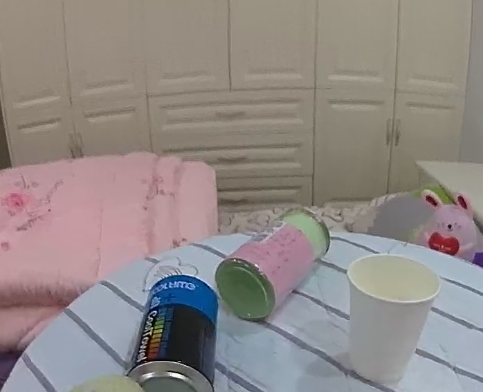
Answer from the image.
the pink quilt near (46,248) vs the blue-black can near (180,350), which is further away
Return JSON. Answer: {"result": "pink quilt"}
Where along the depth axis is the white paper cup near (387,321), counting from the camera, in centimeters? Return JSON. Answer: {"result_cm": 28.0}
I'm checking: the point at (307,278) further than 100 cm from the camera? Return JSON. Answer: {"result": false}
How far off is the pink-green can near (277,262) from whoever took this picture, in centimeters? Return JSON. Answer: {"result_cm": 39.1}
Say the depth of the point at (373,132). I need it in centimeters. Return JSON. Answer: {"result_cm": 205.0}
I'd like the distance from the camera to the point at (344,352). I need it in centimeters. Return JSON. Answer: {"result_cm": 34.3}
